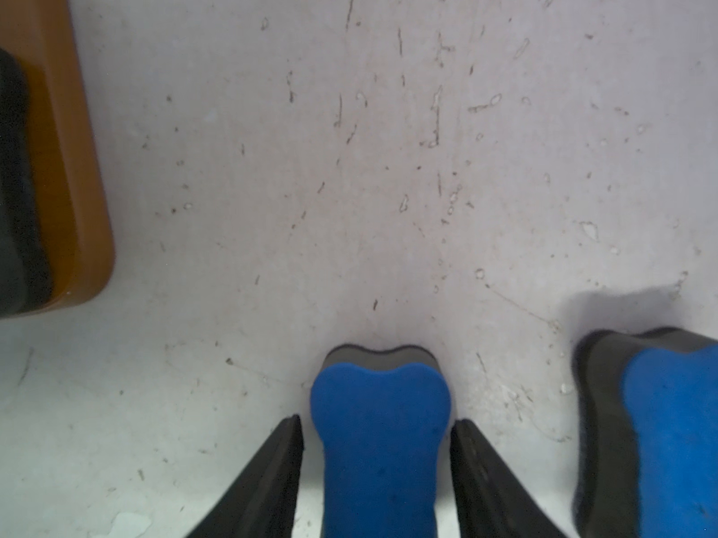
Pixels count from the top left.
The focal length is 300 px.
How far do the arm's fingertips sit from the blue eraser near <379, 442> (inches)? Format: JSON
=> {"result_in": 0.7}
